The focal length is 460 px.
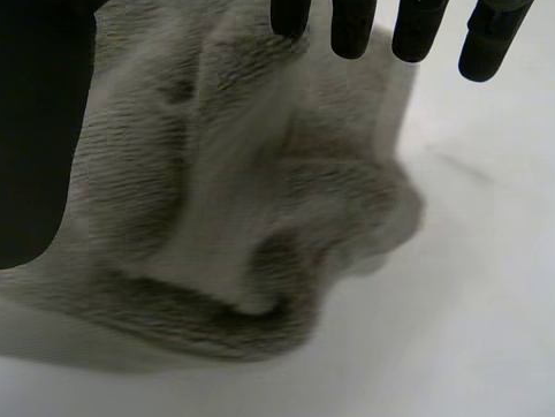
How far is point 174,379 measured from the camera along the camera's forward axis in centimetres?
30.7

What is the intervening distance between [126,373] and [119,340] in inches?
0.89

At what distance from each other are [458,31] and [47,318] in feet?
1.501

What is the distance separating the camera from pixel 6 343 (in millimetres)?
289

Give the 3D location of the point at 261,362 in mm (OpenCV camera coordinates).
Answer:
(-11, 110, 323)

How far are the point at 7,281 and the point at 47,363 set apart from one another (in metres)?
0.061

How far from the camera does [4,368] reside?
28.5 cm

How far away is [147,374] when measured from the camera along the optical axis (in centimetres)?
30.4

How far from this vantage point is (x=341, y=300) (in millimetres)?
353

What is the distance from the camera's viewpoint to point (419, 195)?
1.302 ft

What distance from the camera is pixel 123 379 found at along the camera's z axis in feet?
0.982

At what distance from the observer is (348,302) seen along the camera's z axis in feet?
1.160

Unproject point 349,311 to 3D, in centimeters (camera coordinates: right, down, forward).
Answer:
(5.6, 8.0, 35.1)

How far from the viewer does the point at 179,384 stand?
1.006 ft

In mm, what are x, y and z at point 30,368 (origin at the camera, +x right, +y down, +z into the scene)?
(-161, 104, 288)
